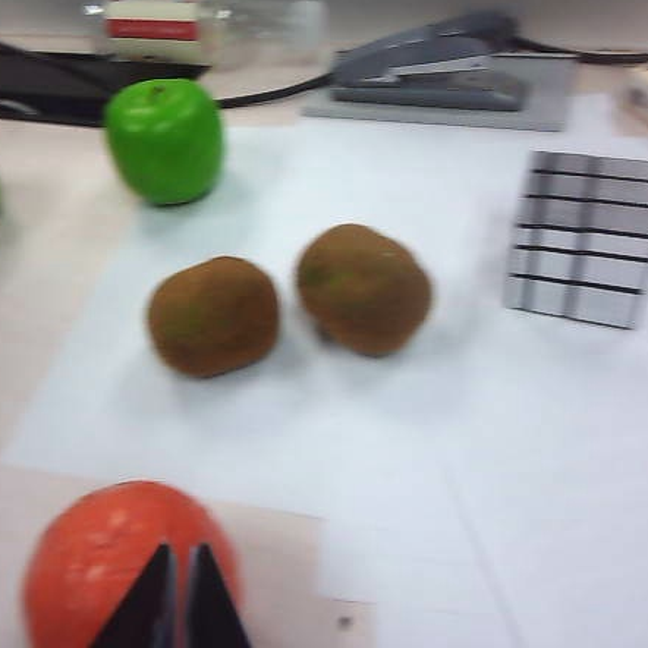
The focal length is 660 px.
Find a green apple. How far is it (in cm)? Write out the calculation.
Position in the image: (163, 120)
Opposite edges: (159, 79), (171, 203)
Size in the image = √((171 − 159)² + (203 − 79)²) = 125 px
Physical size ≈ 7.8 cm
Depth = focal length × physical size ÷ size in the image = 660 × 7.8 ÷ 125 = 41.2 cm
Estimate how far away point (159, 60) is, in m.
0.580
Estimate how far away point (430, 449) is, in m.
0.297
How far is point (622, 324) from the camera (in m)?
0.321
